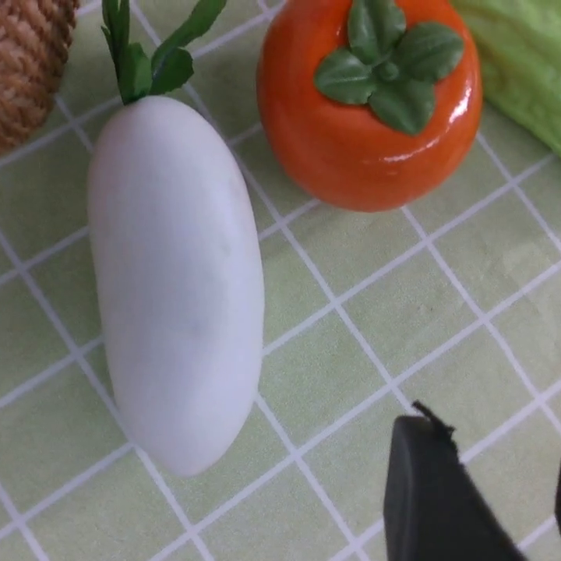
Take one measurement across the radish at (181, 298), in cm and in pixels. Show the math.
Real size ≈ 14.4 cm
Endpoints: (149, 59), (205, 469)
Apparent size = √((205 - 149)² + (469 - 59)²) = 414 px
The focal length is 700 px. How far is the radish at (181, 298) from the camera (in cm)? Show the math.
Depth = focal length · real size / apparent size = 700 · 14.4 / 414 = 24.3 cm
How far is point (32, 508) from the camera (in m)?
0.257
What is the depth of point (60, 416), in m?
0.265
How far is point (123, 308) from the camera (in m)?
0.227
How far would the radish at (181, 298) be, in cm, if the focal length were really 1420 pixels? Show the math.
Depth = focal length · real size / apparent size = 1420 · 14.4 / 414 = 49.4 cm
